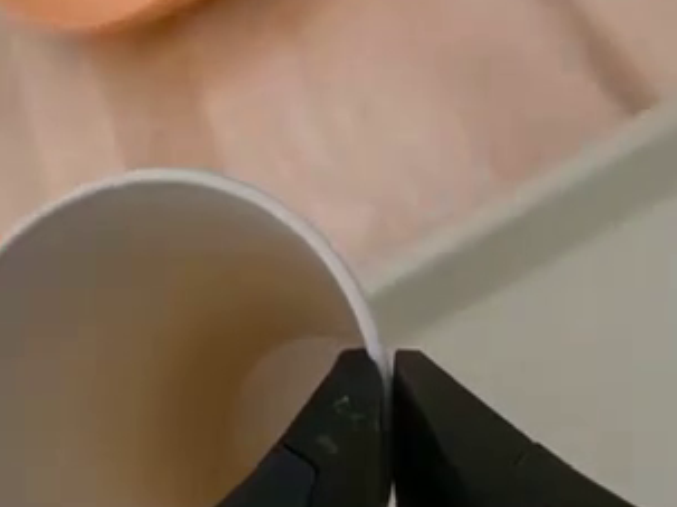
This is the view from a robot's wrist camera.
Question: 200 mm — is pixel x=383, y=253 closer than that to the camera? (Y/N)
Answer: N

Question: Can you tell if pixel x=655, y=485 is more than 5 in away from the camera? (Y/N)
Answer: Y

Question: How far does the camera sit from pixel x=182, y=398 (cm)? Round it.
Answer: 16

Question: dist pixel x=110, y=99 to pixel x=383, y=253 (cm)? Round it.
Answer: 17

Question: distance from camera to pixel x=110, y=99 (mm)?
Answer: 357

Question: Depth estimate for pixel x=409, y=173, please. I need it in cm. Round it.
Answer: 28

